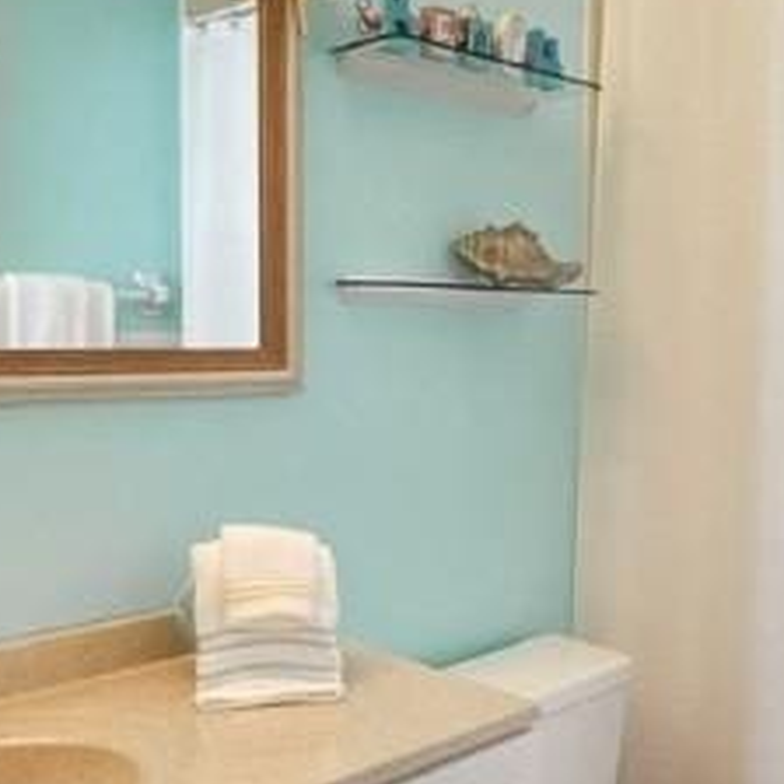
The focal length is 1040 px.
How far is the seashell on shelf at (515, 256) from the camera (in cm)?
170.4
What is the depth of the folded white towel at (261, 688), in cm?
123.4
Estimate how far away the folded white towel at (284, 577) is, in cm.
128.4
